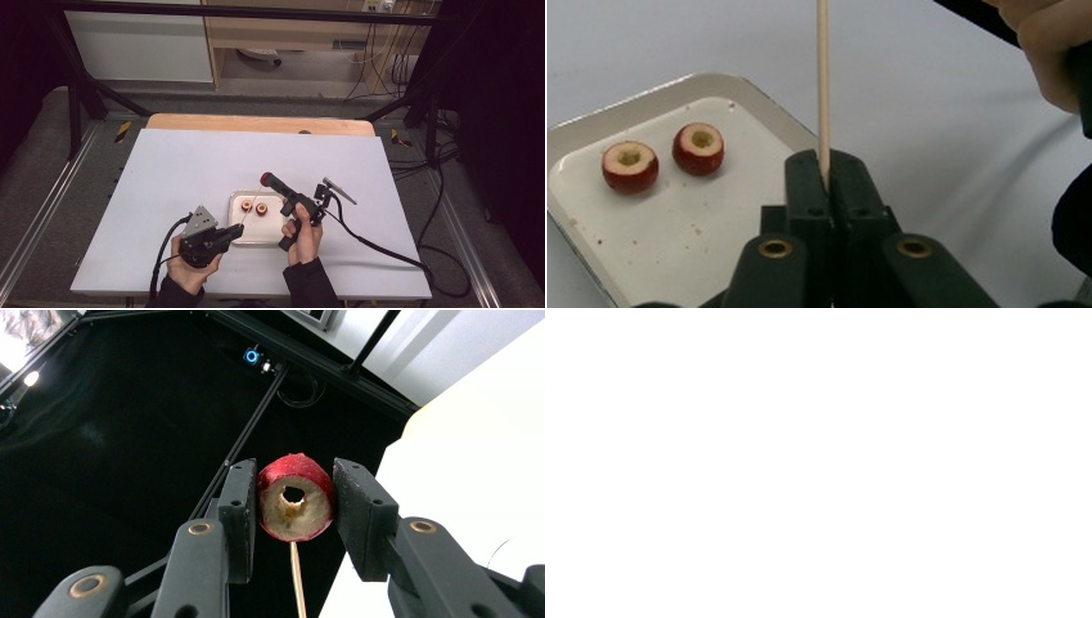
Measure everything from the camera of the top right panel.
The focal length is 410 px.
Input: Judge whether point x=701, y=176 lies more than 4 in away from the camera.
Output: Yes
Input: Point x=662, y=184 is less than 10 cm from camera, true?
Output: No
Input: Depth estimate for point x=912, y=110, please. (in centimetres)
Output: 34.2 cm
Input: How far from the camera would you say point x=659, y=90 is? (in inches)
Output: 10.0 in
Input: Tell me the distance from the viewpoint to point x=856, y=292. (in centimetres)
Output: 7.8 cm
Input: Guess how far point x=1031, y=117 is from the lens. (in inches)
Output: 14.9 in
